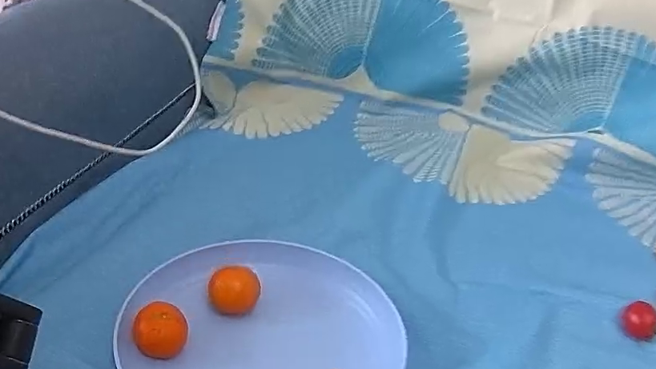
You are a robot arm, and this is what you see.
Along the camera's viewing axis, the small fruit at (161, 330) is 38.6 centimetres out.
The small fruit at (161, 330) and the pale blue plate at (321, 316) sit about 11.6 centimetres from each other.
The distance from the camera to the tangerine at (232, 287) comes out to 42.2 centimetres.
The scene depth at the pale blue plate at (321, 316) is 43.1 centimetres.
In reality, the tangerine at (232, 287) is 3.8 centimetres wide.
